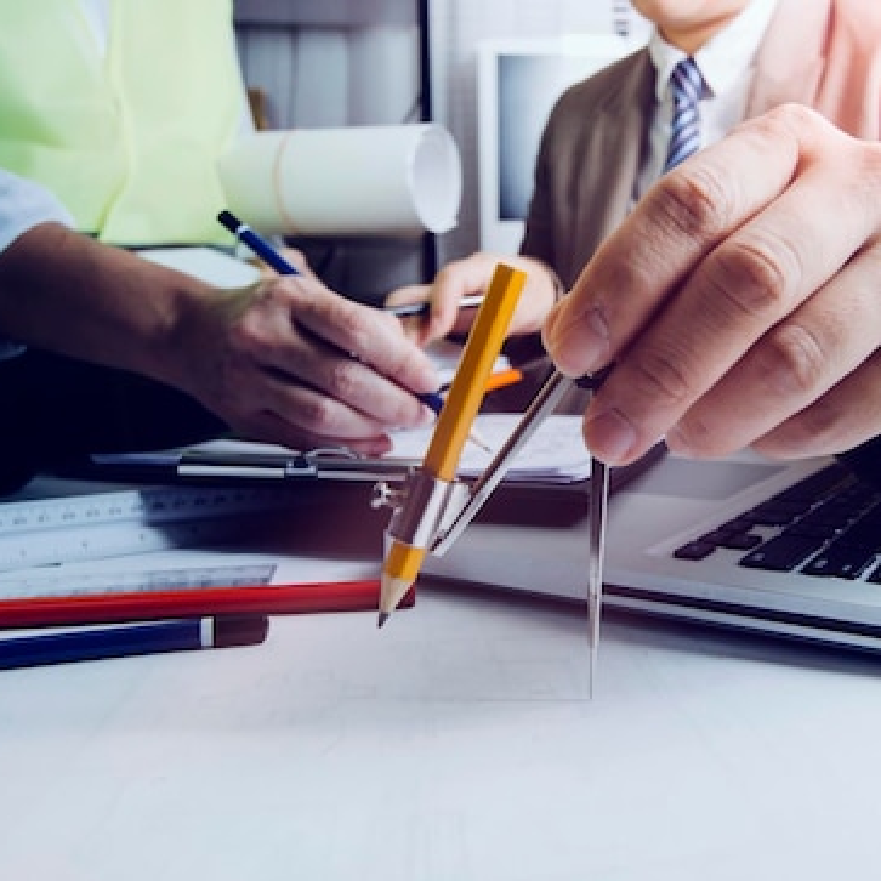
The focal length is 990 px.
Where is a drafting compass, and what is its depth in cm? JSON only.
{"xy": [462, 503], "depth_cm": 30.4}
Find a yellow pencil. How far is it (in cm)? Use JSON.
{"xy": [452, 428], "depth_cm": 28.9}
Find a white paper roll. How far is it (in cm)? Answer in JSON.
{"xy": [345, 180], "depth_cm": 82.7}
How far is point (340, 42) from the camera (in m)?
0.887
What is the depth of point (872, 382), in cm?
31.6
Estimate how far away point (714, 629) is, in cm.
36.6
